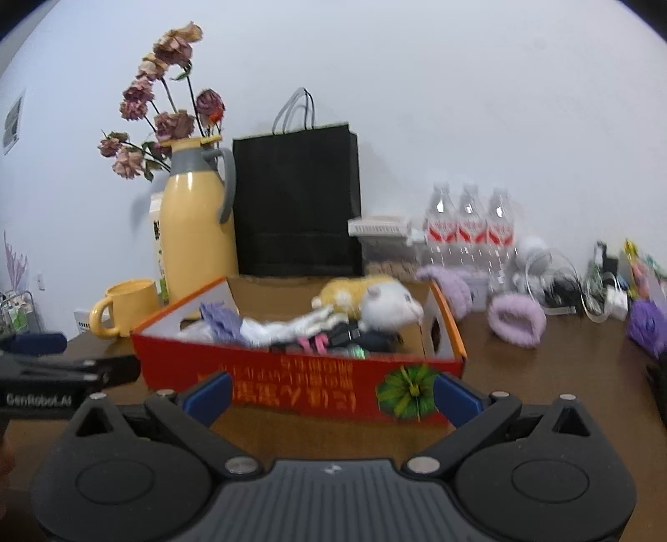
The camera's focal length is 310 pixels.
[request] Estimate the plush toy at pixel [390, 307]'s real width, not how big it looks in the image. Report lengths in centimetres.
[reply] 6.1 cm
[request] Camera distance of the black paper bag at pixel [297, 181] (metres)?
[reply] 0.552 m
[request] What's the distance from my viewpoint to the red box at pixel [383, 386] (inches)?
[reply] 9.5 in
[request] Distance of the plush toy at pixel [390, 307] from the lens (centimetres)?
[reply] 29.5 cm
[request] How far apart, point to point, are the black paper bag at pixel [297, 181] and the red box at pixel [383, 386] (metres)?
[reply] 0.442 m
